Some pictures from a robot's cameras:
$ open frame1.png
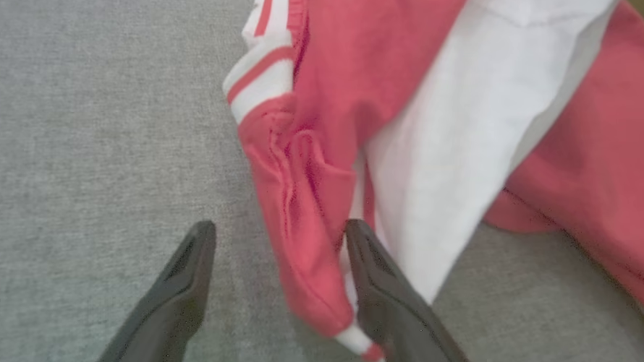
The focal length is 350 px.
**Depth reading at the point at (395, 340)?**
7.4 centimetres

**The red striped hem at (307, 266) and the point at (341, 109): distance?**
4.6 centimetres

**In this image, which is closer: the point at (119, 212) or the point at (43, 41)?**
the point at (119, 212)

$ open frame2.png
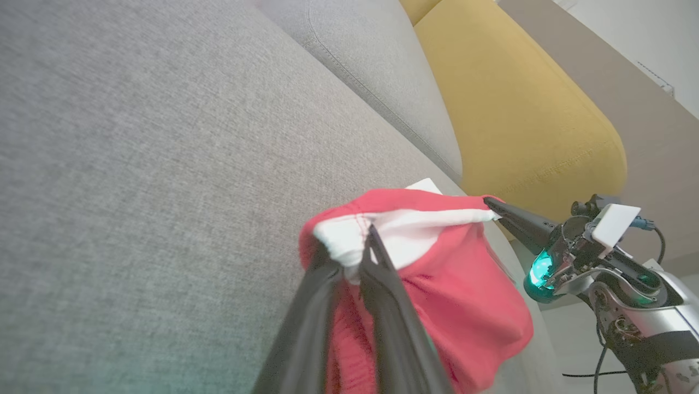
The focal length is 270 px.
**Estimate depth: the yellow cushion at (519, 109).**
73.4 centimetres

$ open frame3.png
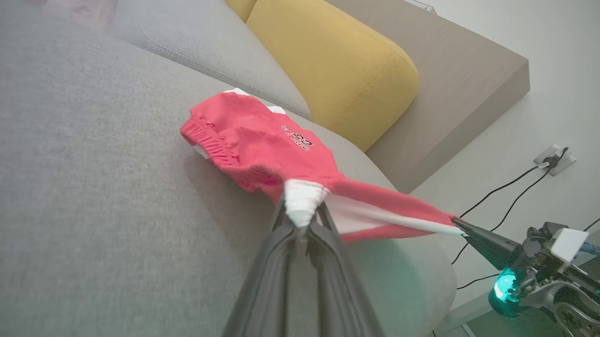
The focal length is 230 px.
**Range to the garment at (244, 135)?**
18.6 centimetres

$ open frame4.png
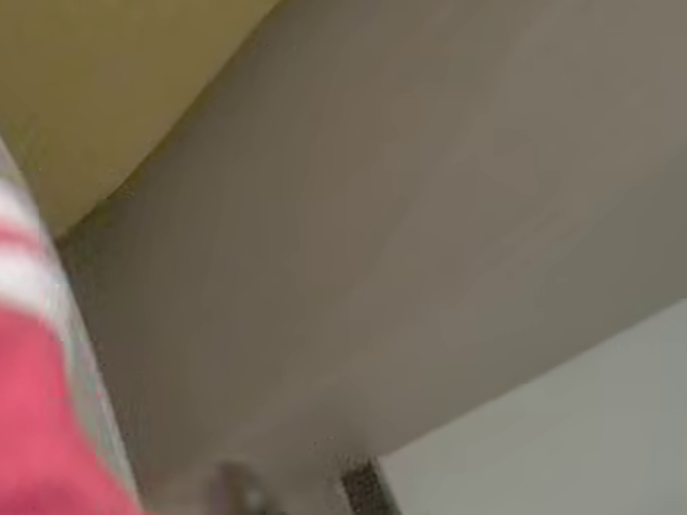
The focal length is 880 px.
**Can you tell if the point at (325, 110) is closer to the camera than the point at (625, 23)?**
no

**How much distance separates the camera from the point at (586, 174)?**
45.6 centimetres

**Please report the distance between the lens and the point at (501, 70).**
48.0 centimetres

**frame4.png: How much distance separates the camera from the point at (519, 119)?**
47.4 centimetres

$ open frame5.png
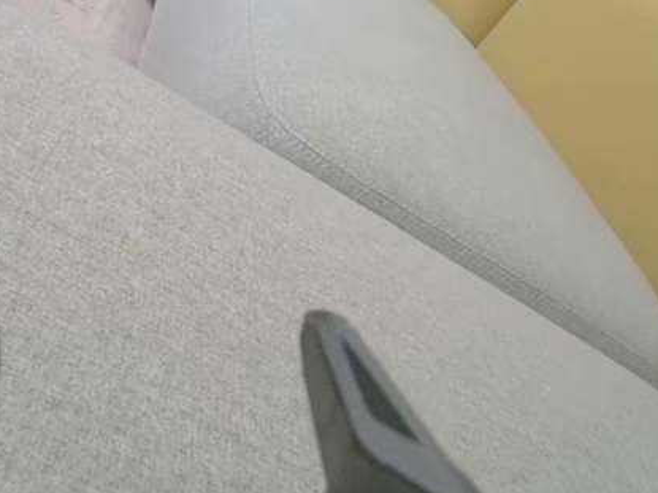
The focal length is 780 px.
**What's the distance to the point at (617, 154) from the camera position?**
120.7 centimetres

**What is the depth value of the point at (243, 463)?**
21.8 centimetres

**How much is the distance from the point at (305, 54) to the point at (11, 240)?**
55.6 centimetres

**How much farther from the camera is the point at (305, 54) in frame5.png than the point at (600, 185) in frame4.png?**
29.0 centimetres

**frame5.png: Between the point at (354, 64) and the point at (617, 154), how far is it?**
56.6 centimetres

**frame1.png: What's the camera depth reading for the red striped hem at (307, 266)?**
8.5 centimetres

